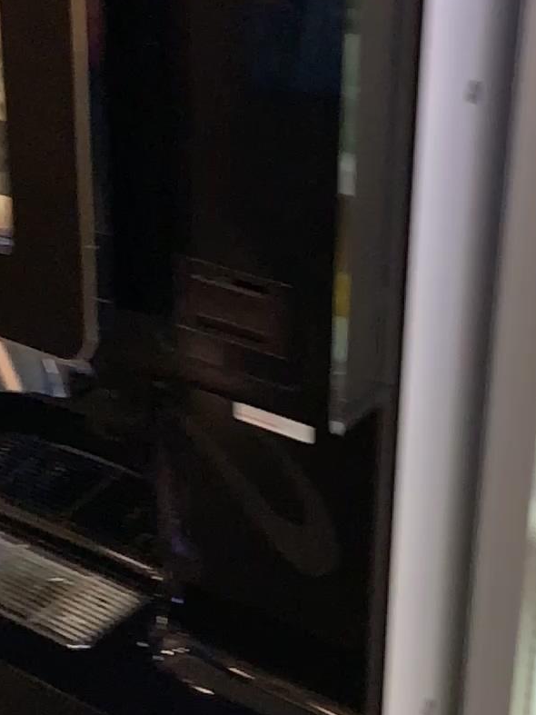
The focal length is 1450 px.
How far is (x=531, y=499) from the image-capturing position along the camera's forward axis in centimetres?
107

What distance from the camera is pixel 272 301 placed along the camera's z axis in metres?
0.91

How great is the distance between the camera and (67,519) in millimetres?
1162

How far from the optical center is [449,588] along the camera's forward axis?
44.4 inches

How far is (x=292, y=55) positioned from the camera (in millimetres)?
838

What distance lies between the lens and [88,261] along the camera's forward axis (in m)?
0.96
